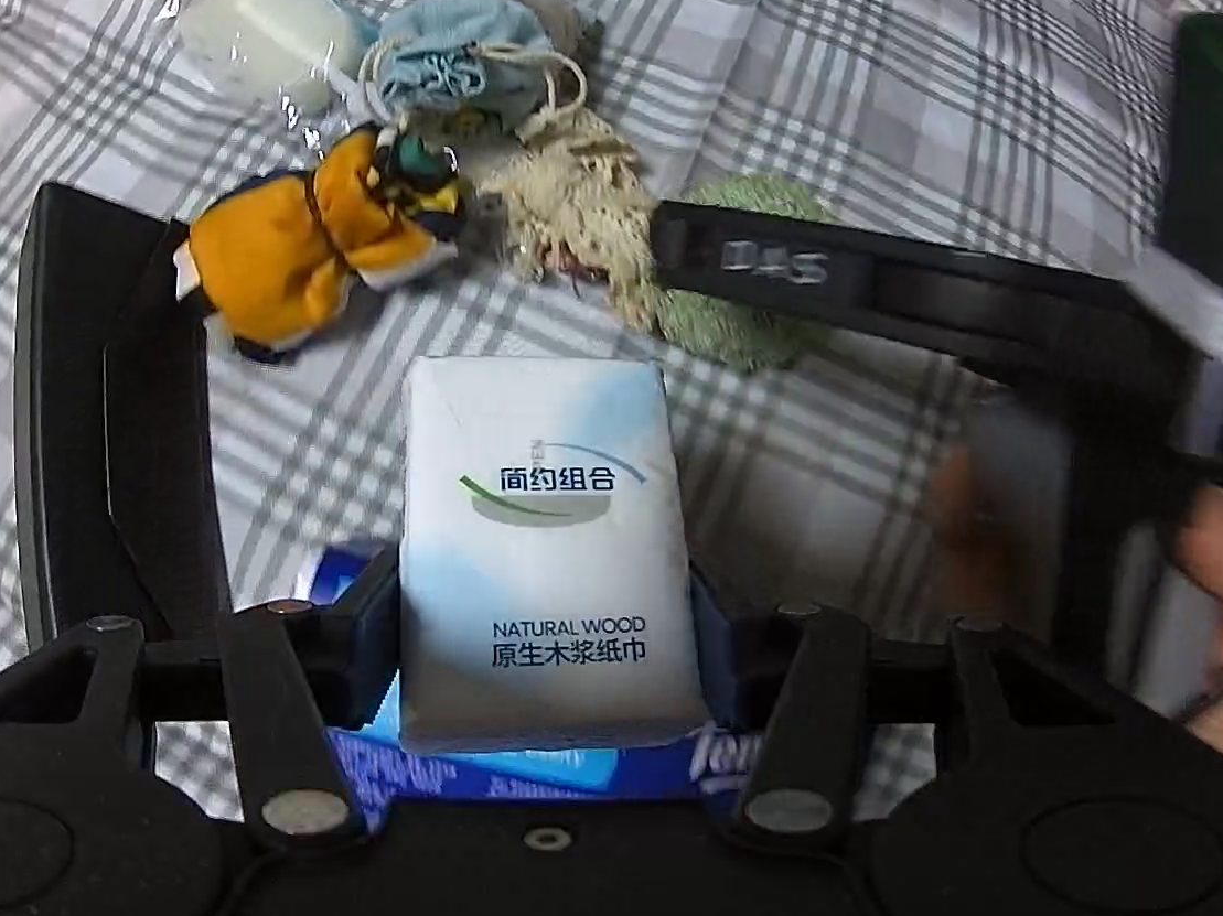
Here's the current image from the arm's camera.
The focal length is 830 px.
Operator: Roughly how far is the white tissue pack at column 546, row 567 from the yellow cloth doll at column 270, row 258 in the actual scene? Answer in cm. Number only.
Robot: 14.8
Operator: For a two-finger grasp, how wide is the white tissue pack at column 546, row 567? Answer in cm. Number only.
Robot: 4.7
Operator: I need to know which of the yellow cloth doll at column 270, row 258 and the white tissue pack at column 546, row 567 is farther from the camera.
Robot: yellow cloth doll
